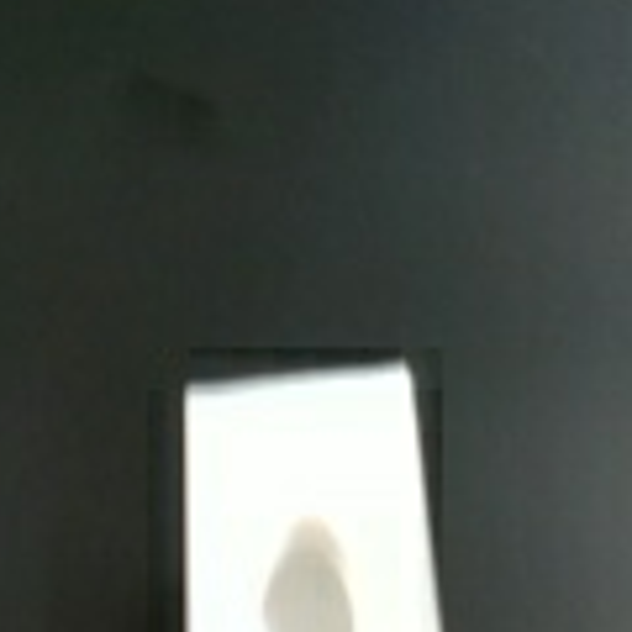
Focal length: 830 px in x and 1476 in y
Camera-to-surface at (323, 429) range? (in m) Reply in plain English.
In camera coordinates, the surface at (323, 429) has a depth of 0.11 m.

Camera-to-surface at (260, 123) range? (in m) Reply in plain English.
In camera coordinates, the surface at (260, 123) has a depth of 0.17 m.

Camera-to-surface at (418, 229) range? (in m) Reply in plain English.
In camera coordinates, the surface at (418, 229) has a depth of 0.16 m.

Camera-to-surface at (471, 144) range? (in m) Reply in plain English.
In camera coordinates, the surface at (471, 144) has a depth of 0.17 m.

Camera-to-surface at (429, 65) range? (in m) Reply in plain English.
In camera coordinates, the surface at (429, 65) has a depth of 0.18 m.

